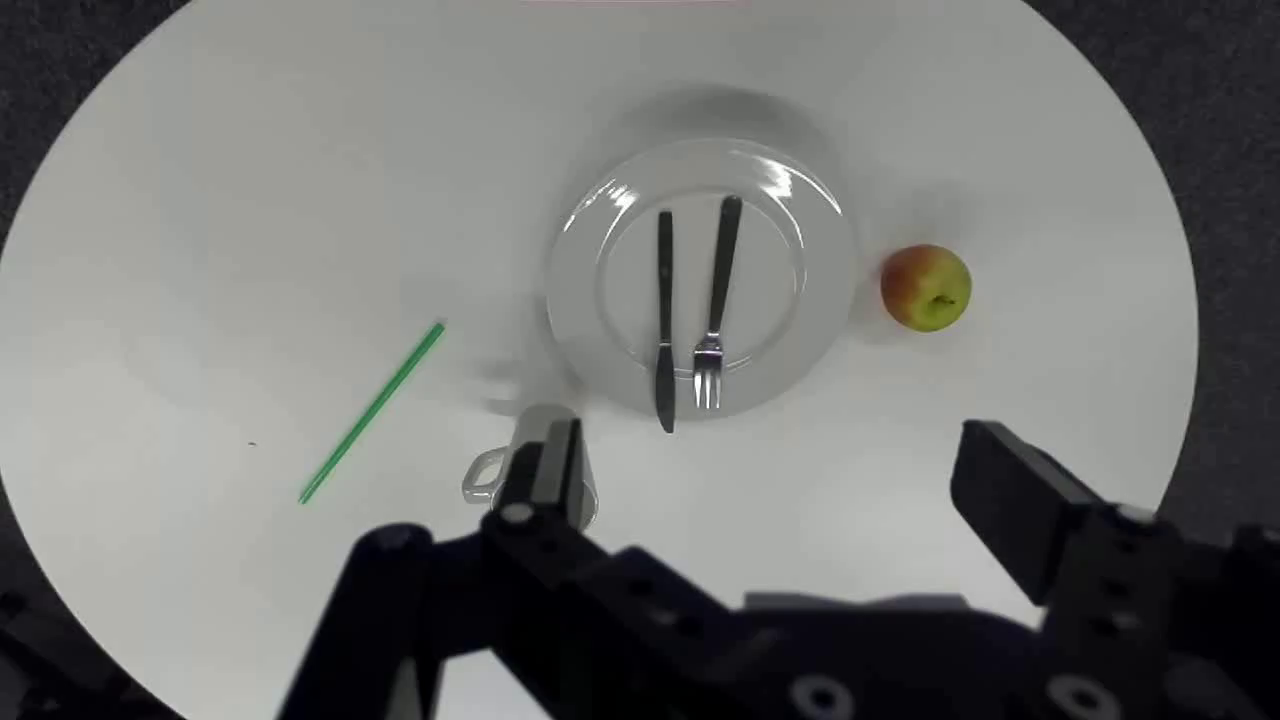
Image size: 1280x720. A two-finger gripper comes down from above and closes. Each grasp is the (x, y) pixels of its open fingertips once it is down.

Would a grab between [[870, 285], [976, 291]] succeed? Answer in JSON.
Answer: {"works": true}

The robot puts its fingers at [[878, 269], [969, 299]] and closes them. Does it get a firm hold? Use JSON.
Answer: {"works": true}

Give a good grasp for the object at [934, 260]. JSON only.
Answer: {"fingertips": [[891, 328], [961, 241]]}

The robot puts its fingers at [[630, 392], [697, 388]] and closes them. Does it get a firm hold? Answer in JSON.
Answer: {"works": true}

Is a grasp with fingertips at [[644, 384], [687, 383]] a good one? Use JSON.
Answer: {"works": true}

